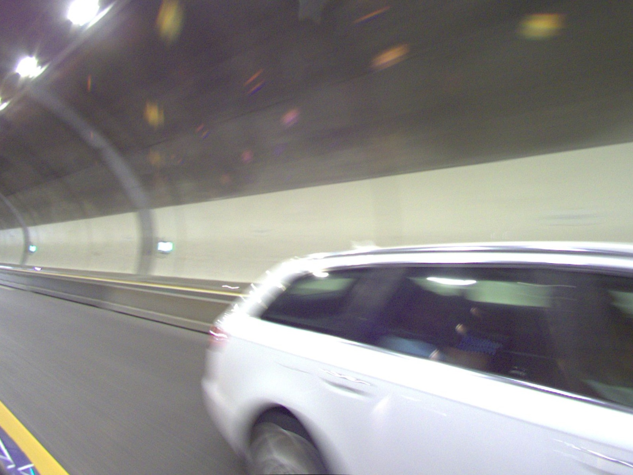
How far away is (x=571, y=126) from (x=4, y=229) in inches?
1695

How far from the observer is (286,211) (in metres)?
12.6

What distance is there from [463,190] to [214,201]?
30.4 ft

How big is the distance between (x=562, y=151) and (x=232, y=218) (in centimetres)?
1027

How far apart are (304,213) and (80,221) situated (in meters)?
17.9

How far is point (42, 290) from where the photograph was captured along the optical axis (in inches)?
458

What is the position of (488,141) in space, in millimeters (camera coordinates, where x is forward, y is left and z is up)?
(8418, -3613, 1960)

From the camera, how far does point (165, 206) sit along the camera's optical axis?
1710 centimetres

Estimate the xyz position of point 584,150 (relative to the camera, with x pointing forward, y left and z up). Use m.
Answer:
(7.47, -4.99, 1.58)

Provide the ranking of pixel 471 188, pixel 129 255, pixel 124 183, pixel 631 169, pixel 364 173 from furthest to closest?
pixel 129 255 > pixel 124 183 > pixel 364 173 > pixel 471 188 > pixel 631 169

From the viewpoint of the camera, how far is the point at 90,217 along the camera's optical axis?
22377 millimetres

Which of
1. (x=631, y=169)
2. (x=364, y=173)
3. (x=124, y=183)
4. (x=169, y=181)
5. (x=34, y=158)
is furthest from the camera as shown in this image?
(x=34, y=158)

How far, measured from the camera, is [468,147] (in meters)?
8.70

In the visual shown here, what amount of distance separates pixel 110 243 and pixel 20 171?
863 centimetres

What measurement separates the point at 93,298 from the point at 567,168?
1059cm

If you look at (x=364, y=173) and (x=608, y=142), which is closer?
(x=608, y=142)

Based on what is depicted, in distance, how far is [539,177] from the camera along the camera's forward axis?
8.03 m

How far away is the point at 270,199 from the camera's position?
12924 millimetres

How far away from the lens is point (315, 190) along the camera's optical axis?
1165cm

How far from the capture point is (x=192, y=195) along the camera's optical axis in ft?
51.1

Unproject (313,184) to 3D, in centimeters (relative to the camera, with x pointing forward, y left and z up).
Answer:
(1164, 10, 152)

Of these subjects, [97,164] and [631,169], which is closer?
[631,169]

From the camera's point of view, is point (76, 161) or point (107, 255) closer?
point (76, 161)
